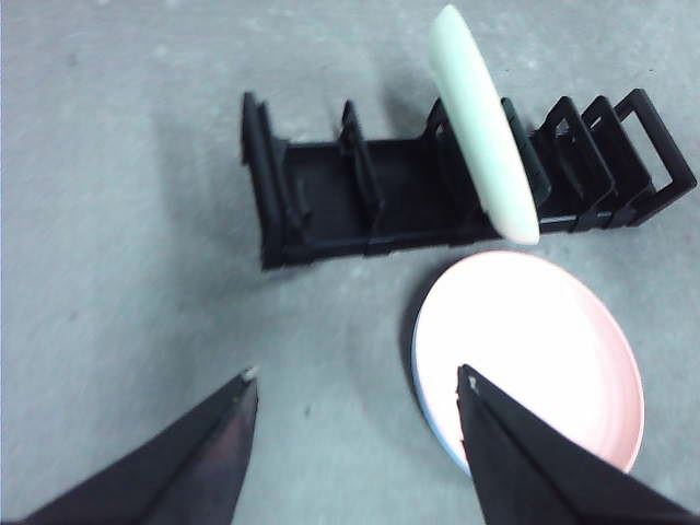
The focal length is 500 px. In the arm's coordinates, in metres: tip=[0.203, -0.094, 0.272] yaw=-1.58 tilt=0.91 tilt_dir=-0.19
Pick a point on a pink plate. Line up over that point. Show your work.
Pink plate: pixel (506, 314)
Where the gripper would land: (277, 492)
Offset right in the image ≈ 0.191 m
Offset up in the image ≈ 0.148 m
Image right, in the arm's axes = (cos(yaw), sin(yaw)) = (cos(-1.58), sin(-1.58)) = (-0.009, -1.000)
Image up, in the arm's axes = (-sin(yaw), cos(yaw)) = (1.000, -0.009)
Move = offset right × image right + offset up × image up = 0.191 × (-0.009, -1.000) + 0.148 × (1.000, -0.009) = (0.146, -0.192) m
Target = tip + move = (0.203, -0.094) + (0.146, -0.192) = (0.349, -0.286) m
Length of the move = √(0.146² + (-0.192)²) = 0.241 m
Lined up before the move (within 0.02 m)? 0.241 ≥ 0.02, so no
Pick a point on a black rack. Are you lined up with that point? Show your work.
Black rack: pixel (348, 196)
Where the gripper would land: (277, 492)
Offset right in the image ≈ 0.043 m
Offset up in the image ≈ 0.246 m
Image right, in the arm's axes = (cos(yaw), sin(yaw)) = (cos(-1.58), sin(-1.58)) = (-0.009, -1.000)
Image up, in the arm's axes = (-sin(yaw), cos(yaw)) = (1.000, -0.009)
Move = offset right × image right + offset up × image up = 0.043 × (-0.009, -1.000) + 0.246 × (1.000, -0.009) = (0.246, -0.045) m
Target = tip + move = (0.203, -0.094) + (0.246, -0.045) = (0.449, -0.139) m
Length of the move = √(0.246² + (-0.045)²) = 0.250 m
Lined up (within 0.02 m)? 0.250 ≥ 0.02, so no
